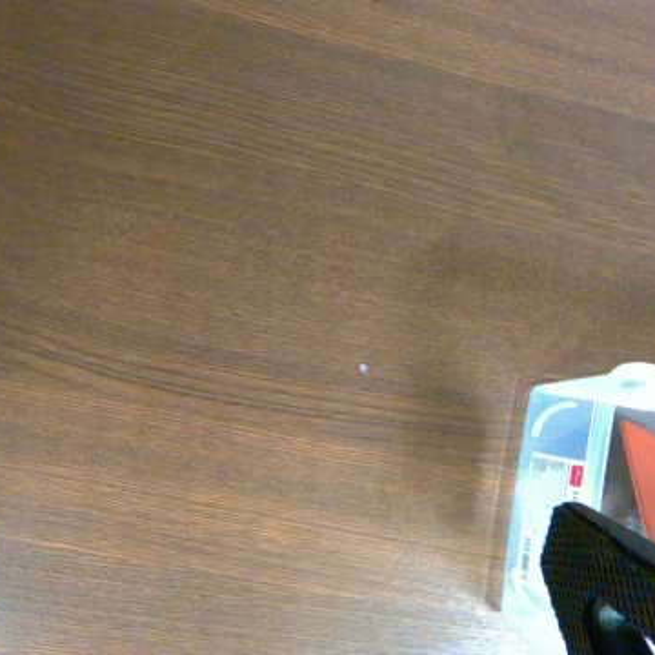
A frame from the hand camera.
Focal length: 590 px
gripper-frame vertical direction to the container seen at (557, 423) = Down.
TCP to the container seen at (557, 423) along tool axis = 0.270m.
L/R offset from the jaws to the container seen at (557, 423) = 0.201m to the right.
